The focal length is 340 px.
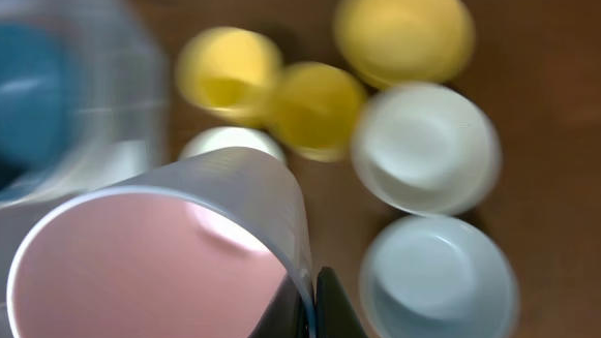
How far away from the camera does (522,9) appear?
359 mm

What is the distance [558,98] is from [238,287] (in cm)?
36.6

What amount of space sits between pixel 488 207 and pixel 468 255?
53mm

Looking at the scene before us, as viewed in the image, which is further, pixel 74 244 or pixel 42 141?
pixel 42 141

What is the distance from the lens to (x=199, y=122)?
376 millimetres

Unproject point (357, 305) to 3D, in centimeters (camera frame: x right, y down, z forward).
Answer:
(5.4, 13.0, 31.7)

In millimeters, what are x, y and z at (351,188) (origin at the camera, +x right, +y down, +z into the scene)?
(52, 20, 340)

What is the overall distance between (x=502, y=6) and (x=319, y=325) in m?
0.423

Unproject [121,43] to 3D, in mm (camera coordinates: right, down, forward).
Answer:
(-213, -149, 403)

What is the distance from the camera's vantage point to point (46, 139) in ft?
1.175

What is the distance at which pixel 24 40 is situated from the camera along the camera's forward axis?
1.074 feet

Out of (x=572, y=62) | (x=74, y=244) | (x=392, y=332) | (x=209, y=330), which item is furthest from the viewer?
(x=572, y=62)

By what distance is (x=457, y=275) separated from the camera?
1.014 ft

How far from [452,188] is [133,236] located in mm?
280

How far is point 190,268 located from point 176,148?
9.86 inches

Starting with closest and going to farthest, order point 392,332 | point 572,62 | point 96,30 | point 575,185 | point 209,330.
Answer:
1. point 209,330
2. point 392,332
3. point 575,185
4. point 572,62
5. point 96,30

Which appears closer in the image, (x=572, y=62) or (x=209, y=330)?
(x=209, y=330)

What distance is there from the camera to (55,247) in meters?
0.101

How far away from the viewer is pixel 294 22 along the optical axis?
1.272 feet

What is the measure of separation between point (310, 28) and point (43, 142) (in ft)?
1.030

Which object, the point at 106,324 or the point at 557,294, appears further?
the point at 557,294

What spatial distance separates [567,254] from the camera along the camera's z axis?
30.4cm

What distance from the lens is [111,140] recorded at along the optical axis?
0.373m
